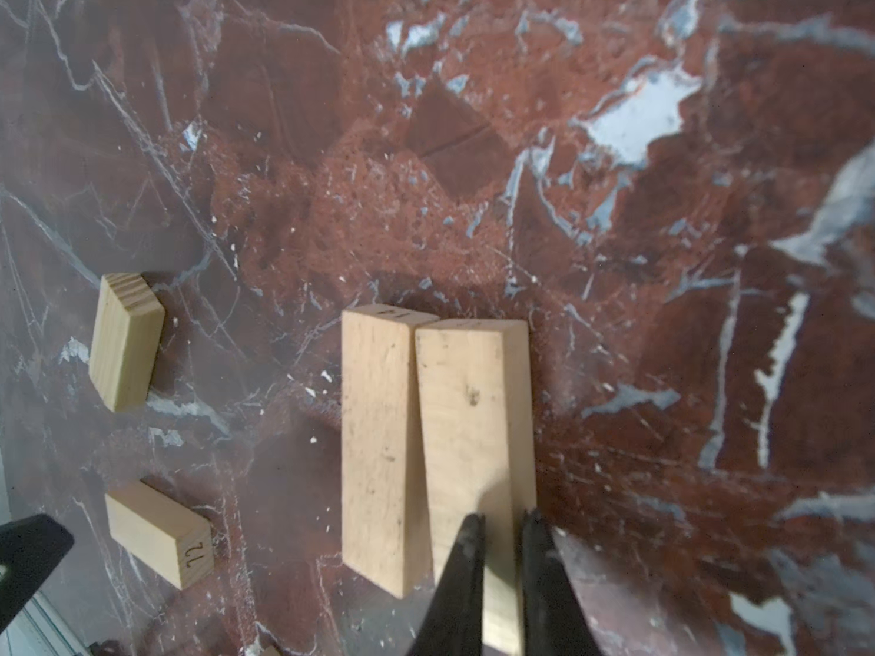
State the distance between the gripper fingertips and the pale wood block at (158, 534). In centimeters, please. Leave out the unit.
19.1
